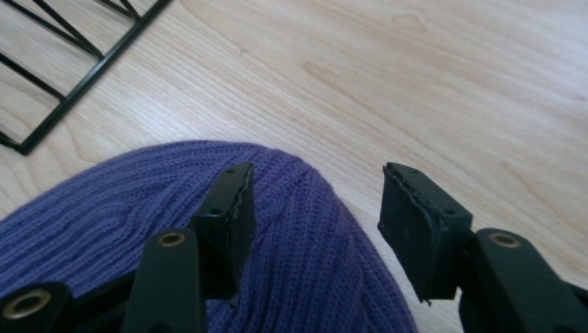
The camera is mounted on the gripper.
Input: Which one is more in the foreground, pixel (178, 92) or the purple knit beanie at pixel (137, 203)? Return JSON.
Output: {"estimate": "purple knit beanie at pixel (137, 203)"}
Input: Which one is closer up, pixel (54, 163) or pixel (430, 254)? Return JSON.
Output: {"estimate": "pixel (430, 254)"}
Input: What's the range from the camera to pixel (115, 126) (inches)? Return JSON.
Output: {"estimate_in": 6.3}
